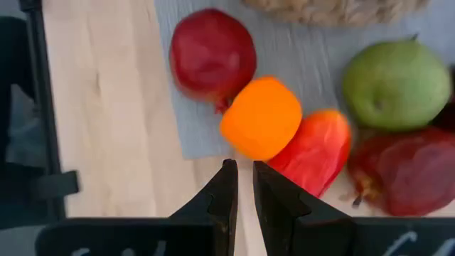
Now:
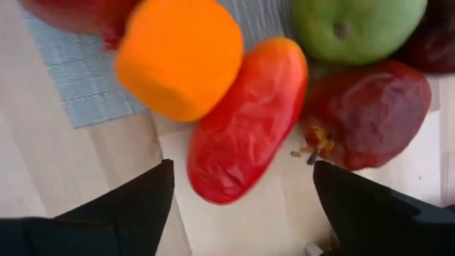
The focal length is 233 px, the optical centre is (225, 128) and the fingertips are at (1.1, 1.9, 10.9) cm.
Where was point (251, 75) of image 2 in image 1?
[306, 134]
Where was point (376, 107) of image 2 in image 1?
[410, 165]
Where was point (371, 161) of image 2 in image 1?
[410, 210]
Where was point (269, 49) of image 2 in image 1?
[320, 117]
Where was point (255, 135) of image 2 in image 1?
[307, 175]
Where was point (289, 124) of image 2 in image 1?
[335, 171]
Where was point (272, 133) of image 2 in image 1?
[320, 176]
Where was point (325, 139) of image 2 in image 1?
[368, 187]
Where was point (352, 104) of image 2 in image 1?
[388, 161]
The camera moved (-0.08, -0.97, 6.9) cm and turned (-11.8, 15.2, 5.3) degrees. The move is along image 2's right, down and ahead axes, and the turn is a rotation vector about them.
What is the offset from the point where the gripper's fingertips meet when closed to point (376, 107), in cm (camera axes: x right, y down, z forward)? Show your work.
Match in image 1: (410, 165)
Lens distortion: small
With the camera's turn undone = (410, 165) rotated by (11.8, -15.2, -5.3) degrees = (325, 103)
Shift in x = 325 − 376 = -51 px
Pixels from centre = 325 − 225 = 100 px
Depth = (focal length × move right − pixels from centre × move ahead) ÷ shift = (233 × (-0.08) − 100 × 6.9) ÷ (-51) = (-18.64 − 690) ÷ (-51) = -708.64 ÷ (-51) = 13.9 cm
Right of the camera = (x − centre x) × depth ÷ focal length = (376 − 225) × 13.9 ÷ 233 = 9.0 cm
Down from the camera = (y − centre y) × depth ÷ focal length = (107 − 128) × 13.9 ÷ 233 = -1.3 cm
From the fingertips = (right, down, depth) − fingertips = (9.0, -1.3, 13.9) − (1.1, 1.9, 10.9) = (7.9, -3.2, 3.0) cm
Between the fingers? no
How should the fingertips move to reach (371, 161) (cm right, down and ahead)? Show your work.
Match in image 1: (410, 210)
Lens distortion: small
With the camera's turn undone = (410, 210) rotated by (11.8, -15.2, -5.3) degrees = (324, 139)
Shift in x = 324 − 371 = -47 px
Pixels from centre = 324 − 225 = 99 px
Depth = (focal length × move right − pixels from centre × move ahead) ÷ shift = (233 × (-0.08) − 99 × 6.9) ÷ (-47) = (-18.64 − 683.1) ÷ (-47) = -701.74 ÷ (-47) = 14.9 cm
Right of the camera ≈ 9.5 cm
Down from the camera ≈ 2.1 cm
From the fingertips = (right, down, depth) − fingertips = (9.5, 2.1, 14.9) − (1.1, 1.9, 10.9) = (8.4, 0.2, 4.0) cm
Between the fingers? no
